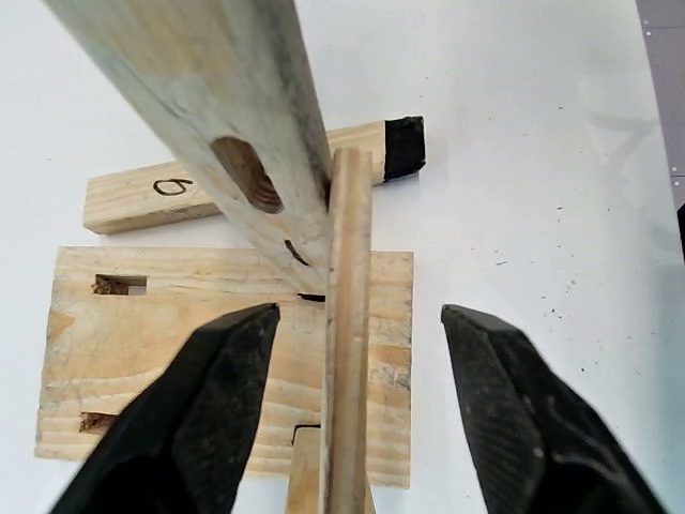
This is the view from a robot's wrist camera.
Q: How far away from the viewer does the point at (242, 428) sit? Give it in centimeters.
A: 7.5
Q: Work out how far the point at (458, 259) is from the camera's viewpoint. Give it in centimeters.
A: 20.8
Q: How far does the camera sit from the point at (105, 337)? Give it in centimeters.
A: 18.2
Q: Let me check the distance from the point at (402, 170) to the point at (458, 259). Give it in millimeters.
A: 67
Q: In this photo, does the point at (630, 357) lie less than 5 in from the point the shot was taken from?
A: no
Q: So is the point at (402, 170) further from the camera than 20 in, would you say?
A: no
